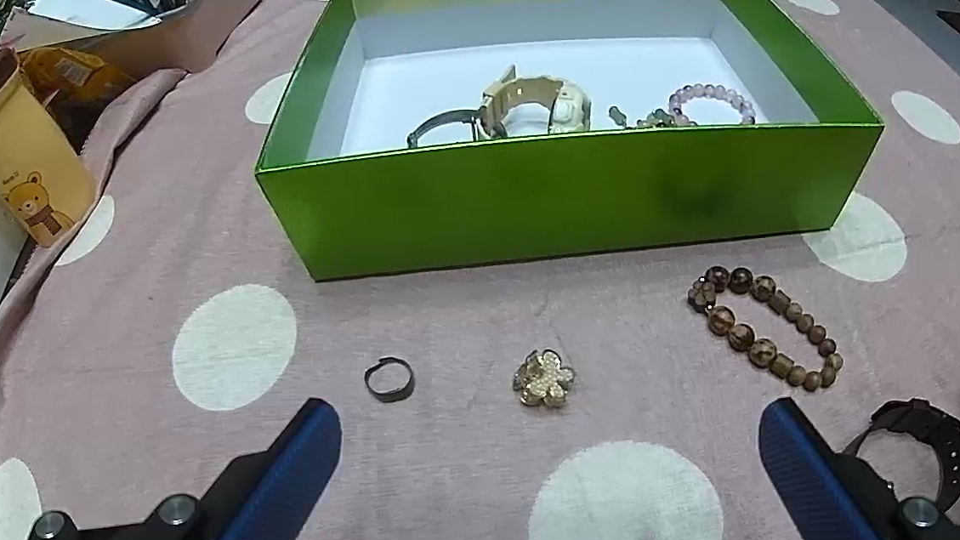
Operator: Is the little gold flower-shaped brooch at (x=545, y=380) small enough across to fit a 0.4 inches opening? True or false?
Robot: False
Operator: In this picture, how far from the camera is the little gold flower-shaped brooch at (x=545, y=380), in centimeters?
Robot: ~19.5 centimeters
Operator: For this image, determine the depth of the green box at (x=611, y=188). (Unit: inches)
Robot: ~8.3 inches
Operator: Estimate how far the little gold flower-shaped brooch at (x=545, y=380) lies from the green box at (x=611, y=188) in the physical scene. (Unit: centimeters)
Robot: ~8.1 centimeters
